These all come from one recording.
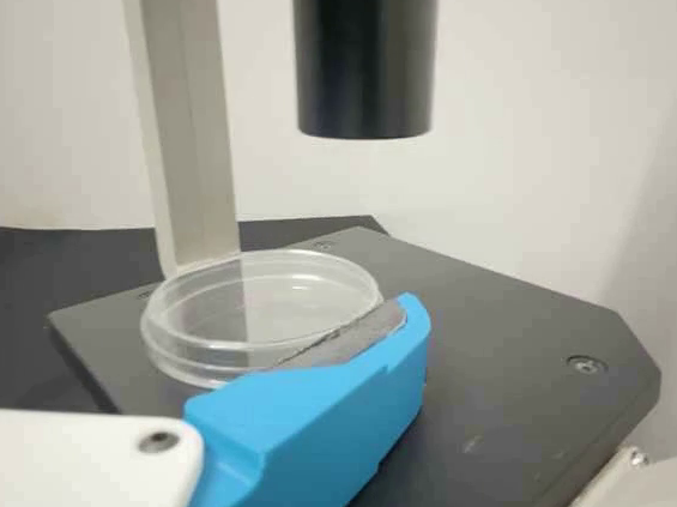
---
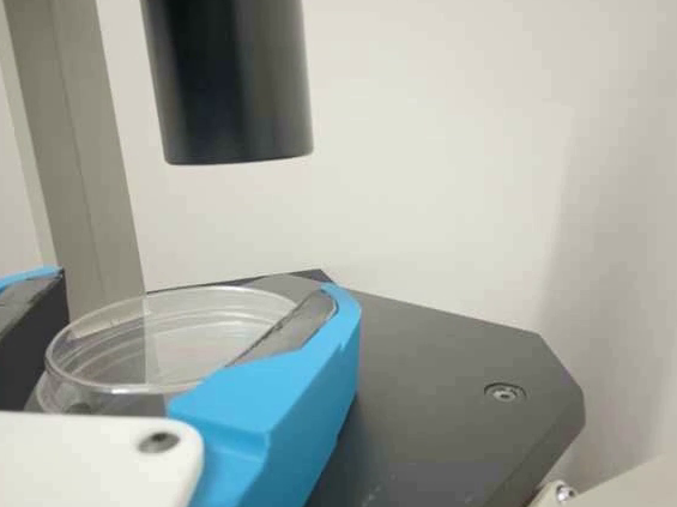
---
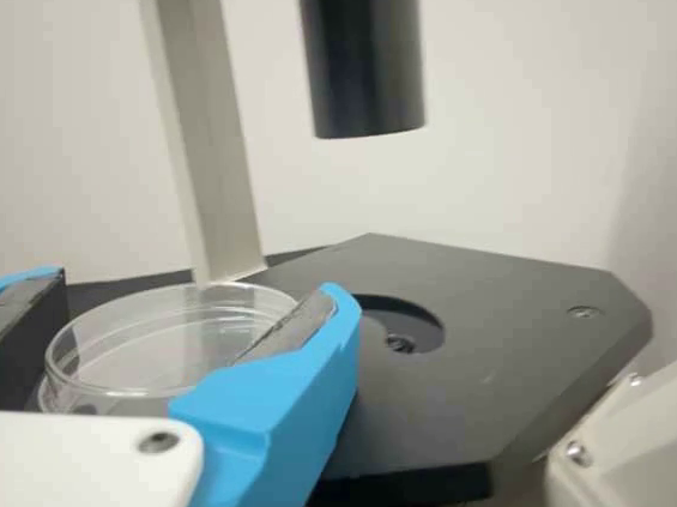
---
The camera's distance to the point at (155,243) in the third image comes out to 33.1in.
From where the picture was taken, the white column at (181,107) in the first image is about 10.3in away.
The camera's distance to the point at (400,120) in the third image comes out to 6.9in.
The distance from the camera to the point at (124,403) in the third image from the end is 6.4in.
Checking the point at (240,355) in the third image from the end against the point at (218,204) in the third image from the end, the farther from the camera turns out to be the point at (218,204) in the third image from the end.
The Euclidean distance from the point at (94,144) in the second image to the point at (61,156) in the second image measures 0.6in.
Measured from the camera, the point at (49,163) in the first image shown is 34.9in away.
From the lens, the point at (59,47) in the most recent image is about 29.4in away.
